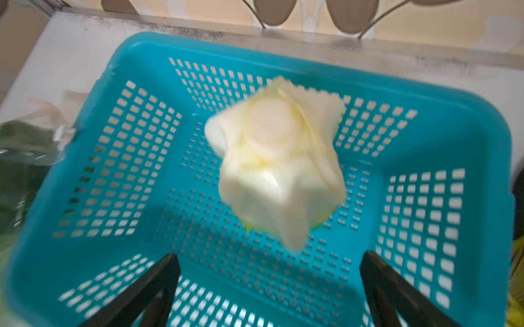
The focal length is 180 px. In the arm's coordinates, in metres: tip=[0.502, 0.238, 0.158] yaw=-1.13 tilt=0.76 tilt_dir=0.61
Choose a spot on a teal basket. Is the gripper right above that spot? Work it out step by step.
Teal basket: at (85, 119)
Where the gripper would land: (283, 237)
Gap right in the image: about -0.192 m
Gap up in the image: about 0.108 m
Image right, in the arm's axes = (cos(yaw), sin(yaw)) = (cos(-1.13), sin(-1.13)) = (0.427, -0.904)
Image up, in the arm's axes = (-sin(yaw), cos(yaw)) = (0.904, 0.427)
Move = gap right * image right + gap up * image up = -0.192 * (0.427, -0.904) + 0.108 * (0.904, 0.427) = (0.016, 0.220) m
Target = tip + move = (0.502, 0.238) + (0.016, 0.220) = (0.518, 0.458) m
Length of the move = sqrt(0.016^2 + 0.220^2) = 0.221 m
Lined up (within 0.02 m)? 0.221 >= 0.02, so no
